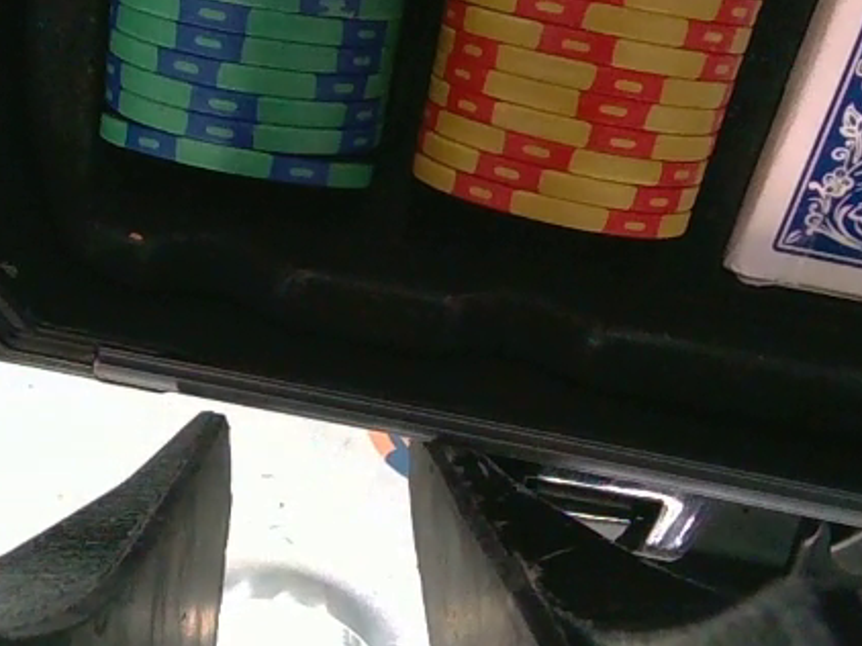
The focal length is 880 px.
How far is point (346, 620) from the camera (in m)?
0.20
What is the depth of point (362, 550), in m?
0.19
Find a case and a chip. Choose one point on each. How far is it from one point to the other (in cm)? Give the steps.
Case: at (378, 307), depth ≈ 12.5 cm
Chip: at (282, 168), depth ≈ 11.2 cm
Difference across the image ≈ 2.2 cm
Depth difference = 12.5 - 11.2 = 1.3 cm
Distance = √(difference across the image² + depth difference²) = √(2.2² + 1.3²) = 2.6 cm
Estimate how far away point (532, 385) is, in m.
0.12
